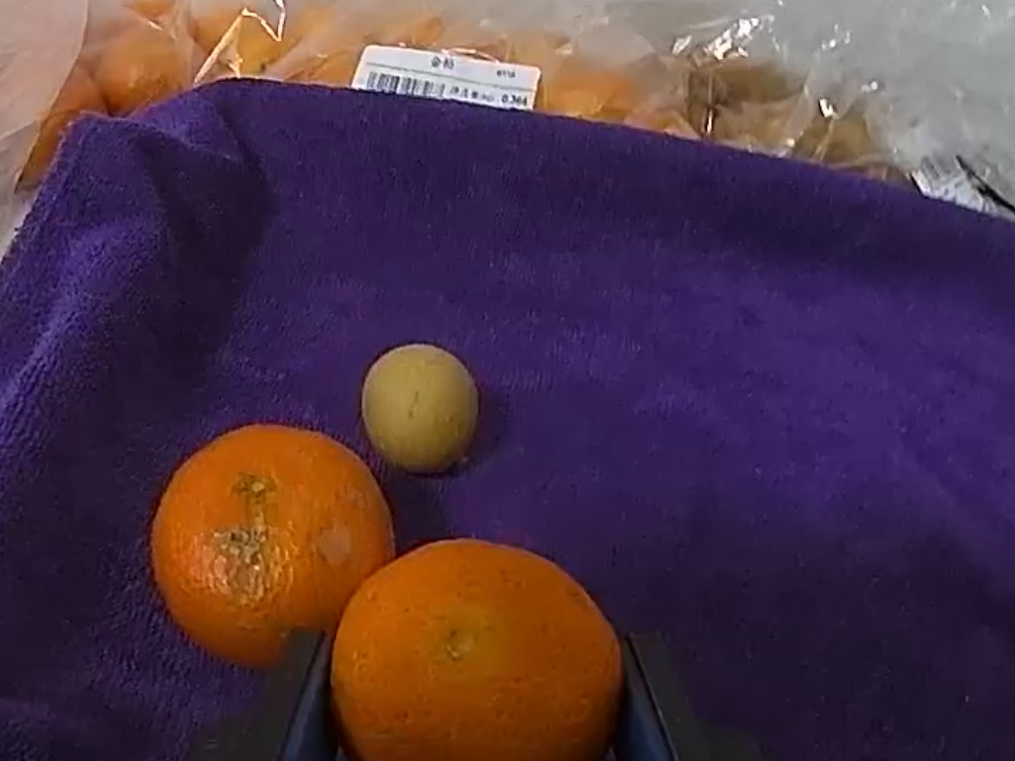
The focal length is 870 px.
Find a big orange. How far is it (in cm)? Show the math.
Location: (476, 667)
Opposite edges: (333, 650), (614, 720)
Apparent size = √((614 − 333)² + (720 − 650)²) = 290 px
Physical size ≈ 3.6 cm
Depth = focal length × physical size ÷ apparent size = 870 × 3.6 ÷ 290 = 10.8 cm
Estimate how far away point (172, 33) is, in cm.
25.1
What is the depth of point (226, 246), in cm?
20.0
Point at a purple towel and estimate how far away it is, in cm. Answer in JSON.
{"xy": [789, 412], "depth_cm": 20.4}
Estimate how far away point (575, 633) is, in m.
0.105
